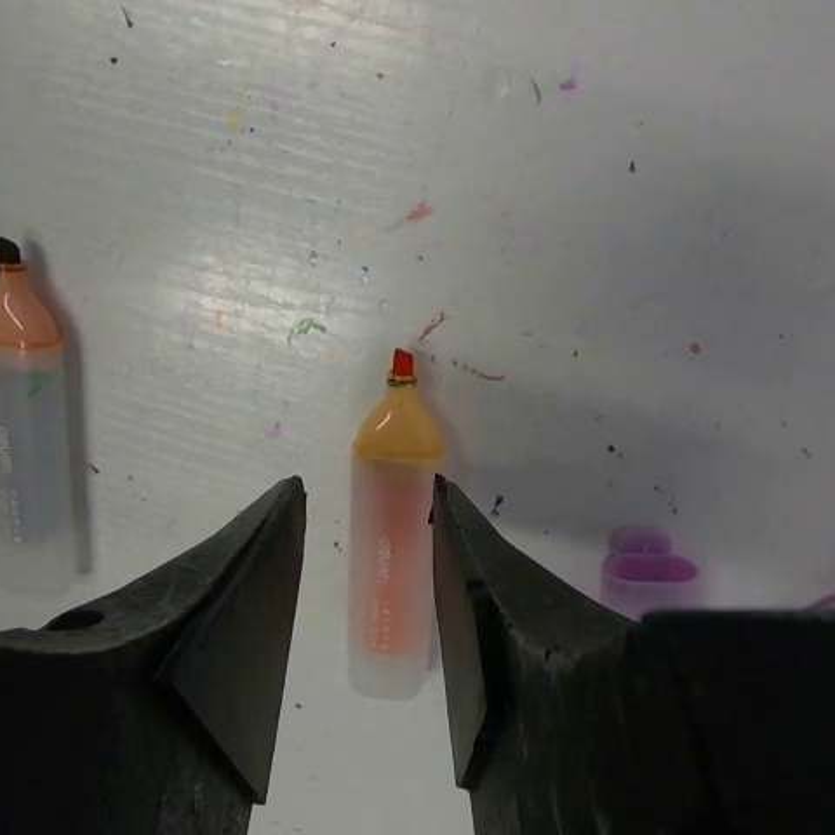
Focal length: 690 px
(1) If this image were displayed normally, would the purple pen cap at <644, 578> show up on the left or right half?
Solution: Right.
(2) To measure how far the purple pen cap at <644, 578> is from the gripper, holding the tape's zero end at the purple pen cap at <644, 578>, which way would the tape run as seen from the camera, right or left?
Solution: Left.
